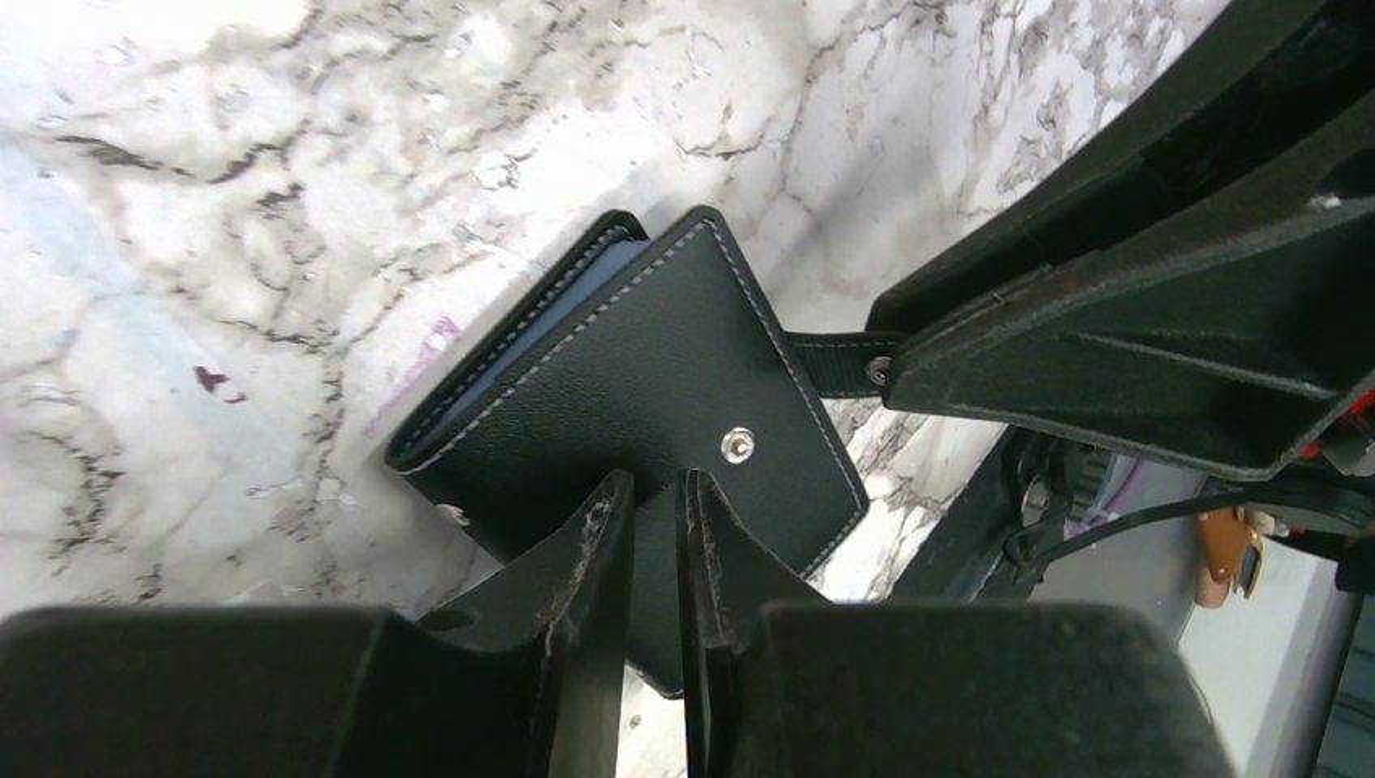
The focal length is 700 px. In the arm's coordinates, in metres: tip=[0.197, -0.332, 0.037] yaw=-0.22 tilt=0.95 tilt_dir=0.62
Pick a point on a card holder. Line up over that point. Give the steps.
Card holder: at (649, 373)
Spot straight below the gripper: (595, 461)
Error right in the picture ≈ 0.002 m
Error up in the picture ≈ 0.023 m
Picture right, in the arm's axes = (cos(yaw), sin(yaw)) = (cos(-0.22), sin(-0.22)) = (0.976, -0.218)
Picture up, in the arm's axes = (-sin(yaw), cos(yaw)) = (0.218, 0.976)
Move = error right × picture right + error up × picture up = 0.002 × (0.976, -0.218) + 0.023 × (0.218, 0.976) = (0.007, 0.022) m
Goal = tip + move = (0.197, -0.332) + (0.007, 0.022) = (0.204, -0.310) m
Distance to move = √(0.007² + 0.022²) = 0.023 m
Lined up already (within 0.02 m)? 0.023 ≥ 0.02, so no
